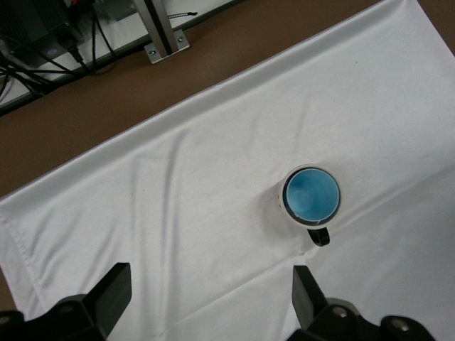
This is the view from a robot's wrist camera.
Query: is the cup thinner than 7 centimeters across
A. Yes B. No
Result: B
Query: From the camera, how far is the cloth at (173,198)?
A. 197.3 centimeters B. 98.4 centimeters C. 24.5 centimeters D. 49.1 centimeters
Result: D
